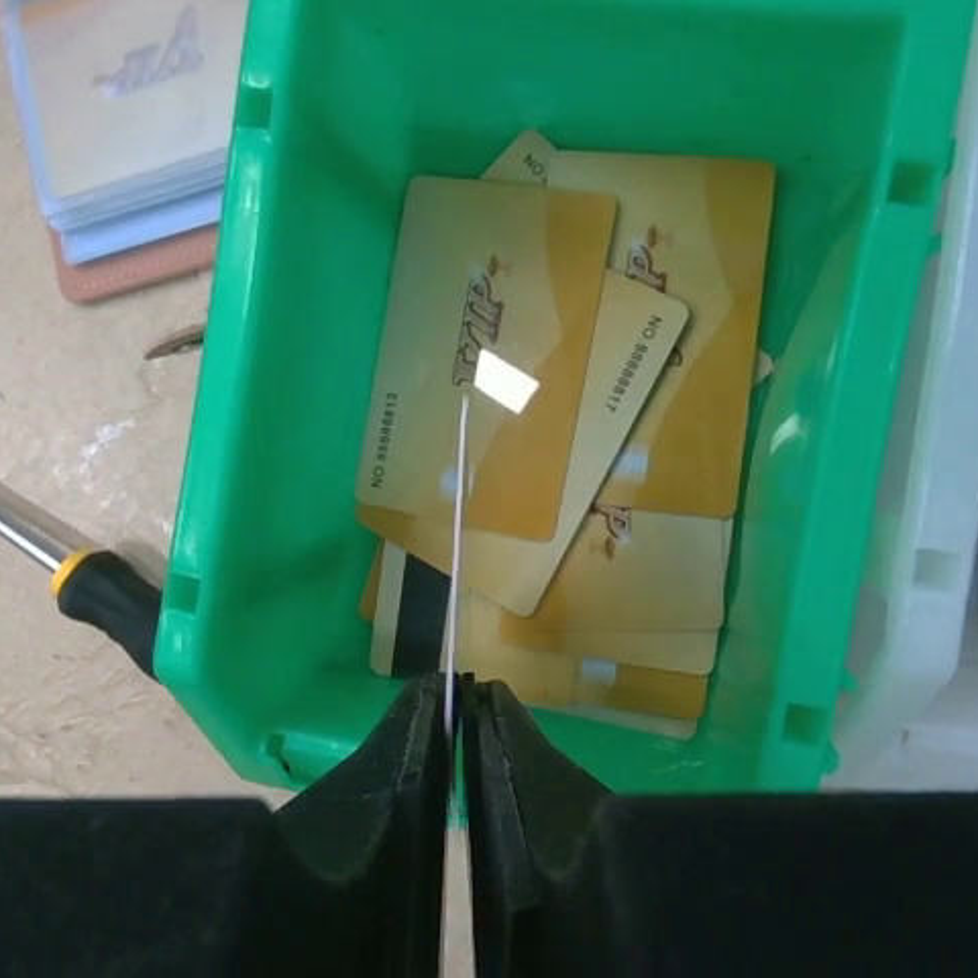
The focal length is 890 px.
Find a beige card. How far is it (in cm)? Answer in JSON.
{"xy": [504, 243], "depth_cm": 22.1}
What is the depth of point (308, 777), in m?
0.202
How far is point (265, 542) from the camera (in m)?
0.184
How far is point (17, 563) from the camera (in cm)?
26.6
